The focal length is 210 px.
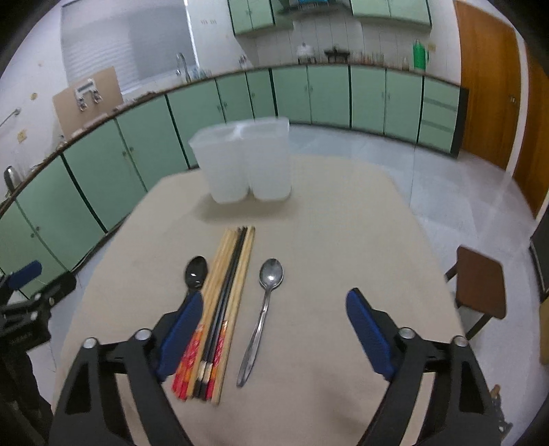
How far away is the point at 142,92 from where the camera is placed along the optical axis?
134.0cm

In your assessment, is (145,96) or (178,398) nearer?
(178,398)

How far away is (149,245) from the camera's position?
0.998 feet

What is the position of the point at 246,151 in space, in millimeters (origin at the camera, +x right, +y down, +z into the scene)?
(-39, -113, 275)

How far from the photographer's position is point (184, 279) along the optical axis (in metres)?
0.243

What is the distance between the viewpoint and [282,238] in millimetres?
274

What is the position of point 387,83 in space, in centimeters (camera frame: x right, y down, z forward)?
(103.6, -136.7, 134.8)

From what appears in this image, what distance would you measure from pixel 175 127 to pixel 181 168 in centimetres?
35.5

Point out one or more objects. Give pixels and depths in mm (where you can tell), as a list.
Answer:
- white two-compartment holder [242,161]: 290 mm
- beige table [343,223]: 278 mm
- metal spoon [264,309]: 204 mm
- brown wooden stool [480,281]
- black spoon [196,271]: 248 mm

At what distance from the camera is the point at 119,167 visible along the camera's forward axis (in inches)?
42.97

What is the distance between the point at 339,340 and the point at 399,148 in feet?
6.568

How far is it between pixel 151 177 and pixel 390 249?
62.70 inches

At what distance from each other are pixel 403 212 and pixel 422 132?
193.0 centimetres

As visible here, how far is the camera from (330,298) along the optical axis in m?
0.204

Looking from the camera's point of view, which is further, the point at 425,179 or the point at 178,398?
the point at 425,179

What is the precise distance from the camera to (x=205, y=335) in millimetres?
191

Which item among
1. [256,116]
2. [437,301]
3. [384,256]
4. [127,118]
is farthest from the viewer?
[256,116]

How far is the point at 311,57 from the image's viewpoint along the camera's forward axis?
1.724 m
